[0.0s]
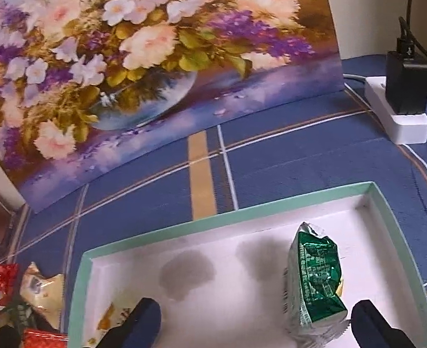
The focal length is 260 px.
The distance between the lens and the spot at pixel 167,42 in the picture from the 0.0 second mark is 307 mm.
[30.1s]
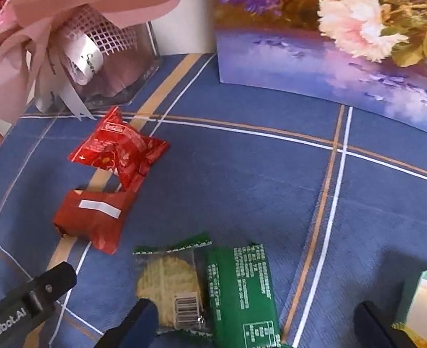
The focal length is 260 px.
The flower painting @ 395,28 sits 173 mm from the camera.
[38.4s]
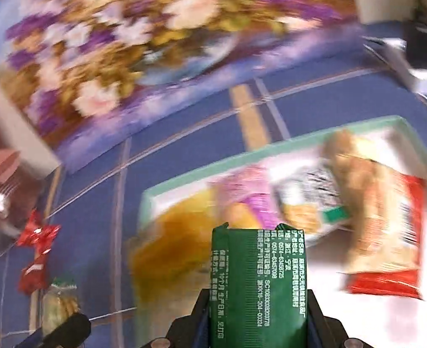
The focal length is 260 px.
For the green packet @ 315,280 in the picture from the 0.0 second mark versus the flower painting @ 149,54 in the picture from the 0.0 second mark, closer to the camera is the green packet.
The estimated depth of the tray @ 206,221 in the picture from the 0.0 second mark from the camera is 219 mm.
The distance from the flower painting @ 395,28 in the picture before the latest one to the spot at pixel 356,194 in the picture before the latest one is 173 mm.
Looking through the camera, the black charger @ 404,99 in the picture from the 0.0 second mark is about 214 mm away.
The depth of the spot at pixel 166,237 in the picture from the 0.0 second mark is 232 mm.
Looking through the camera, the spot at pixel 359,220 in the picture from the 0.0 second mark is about 192 mm away.
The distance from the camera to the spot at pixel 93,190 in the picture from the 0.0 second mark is 390 mm.
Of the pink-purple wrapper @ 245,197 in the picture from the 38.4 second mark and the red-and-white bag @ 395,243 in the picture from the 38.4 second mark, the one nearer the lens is the red-and-white bag.
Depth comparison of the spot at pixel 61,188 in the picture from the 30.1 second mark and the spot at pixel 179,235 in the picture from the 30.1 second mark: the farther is the spot at pixel 61,188 in the picture from the 30.1 second mark.
